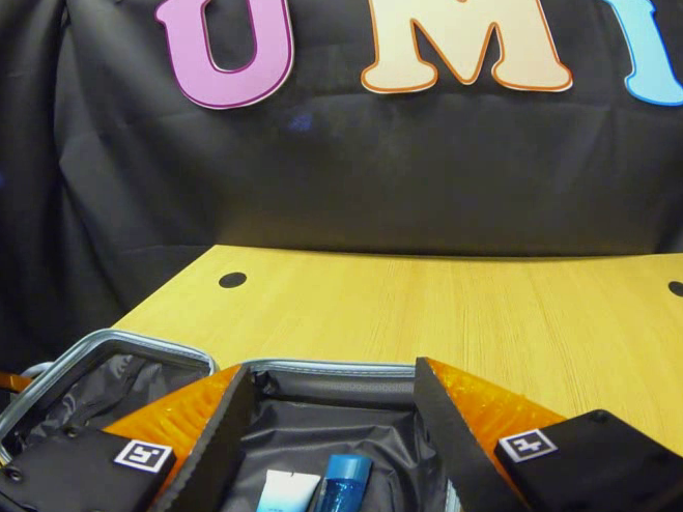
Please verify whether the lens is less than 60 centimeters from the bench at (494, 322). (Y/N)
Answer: Y
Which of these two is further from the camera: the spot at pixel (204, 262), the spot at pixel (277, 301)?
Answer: the spot at pixel (204, 262)
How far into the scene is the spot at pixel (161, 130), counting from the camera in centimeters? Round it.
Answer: approximately 57 centimeters
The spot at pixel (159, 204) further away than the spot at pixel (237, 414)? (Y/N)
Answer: Y
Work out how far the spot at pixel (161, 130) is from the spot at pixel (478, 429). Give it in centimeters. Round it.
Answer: approximately 73 centimeters
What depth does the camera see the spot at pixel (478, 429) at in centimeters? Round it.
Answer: approximately 9 centimeters
